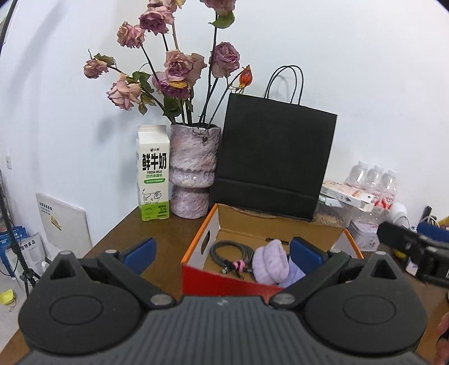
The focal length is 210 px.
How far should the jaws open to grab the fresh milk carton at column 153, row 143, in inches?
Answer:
2.9 in.
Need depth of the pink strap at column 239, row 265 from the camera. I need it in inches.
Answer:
15.0 in.
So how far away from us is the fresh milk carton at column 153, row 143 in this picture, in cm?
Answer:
45.0 cm.
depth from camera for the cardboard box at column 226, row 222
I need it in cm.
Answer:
50.4 cm.
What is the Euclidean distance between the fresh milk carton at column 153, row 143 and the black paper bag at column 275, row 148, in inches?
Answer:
10.8 in.
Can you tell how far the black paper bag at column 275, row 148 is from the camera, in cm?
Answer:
45.8 cm.
